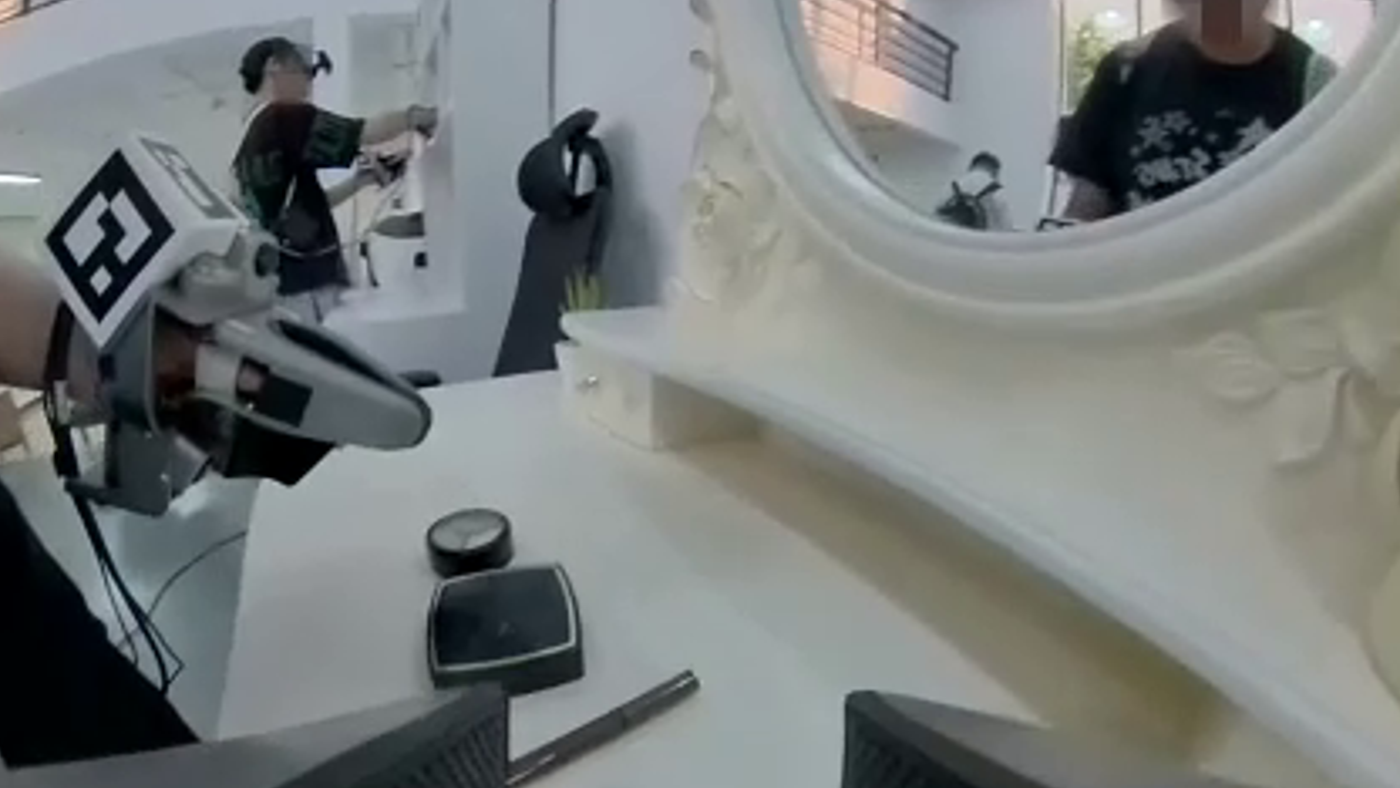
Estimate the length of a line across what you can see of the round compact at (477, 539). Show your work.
Actual span ~ 4.7 cm
Edges: (427, 549), (510, 533)
Span in pixels = sqrt((510 - 427)**2 + (549 - 533)**2) = 85 px
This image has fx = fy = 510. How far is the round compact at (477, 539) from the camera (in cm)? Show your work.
Depth = focal length * actual span / span in pixels = 510 * 4.7 / 85 = 28.2 cm
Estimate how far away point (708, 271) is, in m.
0.47
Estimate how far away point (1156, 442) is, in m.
0.19
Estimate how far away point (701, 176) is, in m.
0.46
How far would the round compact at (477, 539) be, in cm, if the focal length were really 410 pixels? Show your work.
Depth = focal length * actual span / span in pixels = 410 * 4.7 / 85 = 22.7 cm
